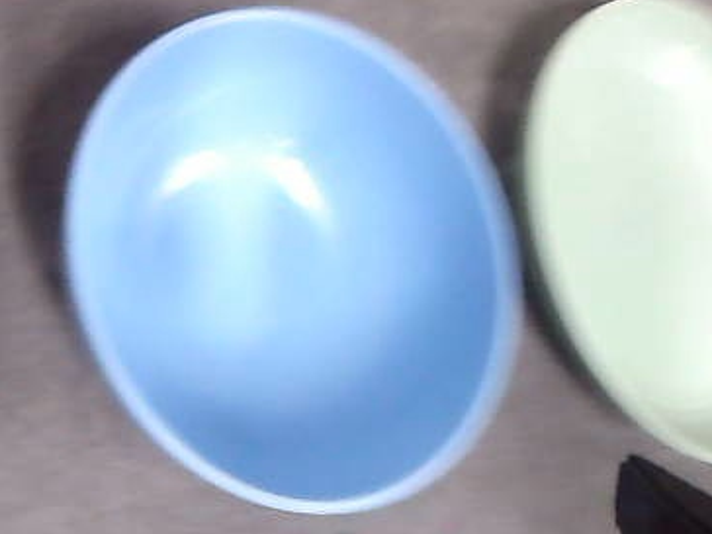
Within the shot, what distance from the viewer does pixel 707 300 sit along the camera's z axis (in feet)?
1.330

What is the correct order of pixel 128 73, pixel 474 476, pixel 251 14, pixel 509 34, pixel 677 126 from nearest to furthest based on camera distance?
pixel 128 73, pixel 251 14, pixel 474 476, pixel 509 34, pixel 677 126

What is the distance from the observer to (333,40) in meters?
0.263

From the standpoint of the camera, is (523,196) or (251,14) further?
(523,196)

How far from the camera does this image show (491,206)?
0.931 feet

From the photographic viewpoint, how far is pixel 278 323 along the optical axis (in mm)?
283

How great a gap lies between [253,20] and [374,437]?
124mm

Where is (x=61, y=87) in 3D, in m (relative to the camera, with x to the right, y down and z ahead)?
(-0.089, -0.055, 0.265)

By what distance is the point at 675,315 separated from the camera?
39.0 centimetres

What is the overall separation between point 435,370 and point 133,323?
0.305 feet

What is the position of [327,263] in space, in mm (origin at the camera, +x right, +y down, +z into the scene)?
(-10, -1, 297)

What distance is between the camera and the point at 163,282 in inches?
10.33

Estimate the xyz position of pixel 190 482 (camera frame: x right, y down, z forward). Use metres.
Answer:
(-0.050, 0.065, 0.264)

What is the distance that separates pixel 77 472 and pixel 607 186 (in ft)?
0.810

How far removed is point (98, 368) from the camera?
255 millimetres

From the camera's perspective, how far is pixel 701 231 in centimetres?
41.2

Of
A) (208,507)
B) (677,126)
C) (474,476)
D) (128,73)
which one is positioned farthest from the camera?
(677,126)

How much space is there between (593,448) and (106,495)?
0.636 ft

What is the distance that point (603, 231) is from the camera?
37.6 centimetres

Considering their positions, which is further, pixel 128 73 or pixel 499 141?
pixel 499 141

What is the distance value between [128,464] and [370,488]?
7.2 cm

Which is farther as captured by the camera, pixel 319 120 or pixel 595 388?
pixel 595 388

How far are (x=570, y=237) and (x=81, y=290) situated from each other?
0.219 meters
